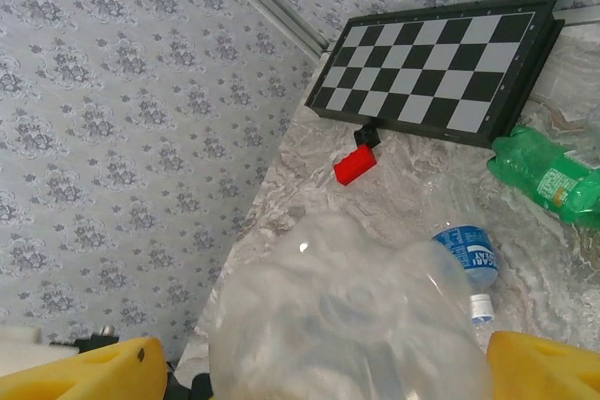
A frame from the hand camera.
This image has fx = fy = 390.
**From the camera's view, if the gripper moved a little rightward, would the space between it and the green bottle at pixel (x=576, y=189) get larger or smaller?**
smaller

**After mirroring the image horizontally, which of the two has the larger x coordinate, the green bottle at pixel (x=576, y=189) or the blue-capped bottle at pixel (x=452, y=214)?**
the blue-capped bottle

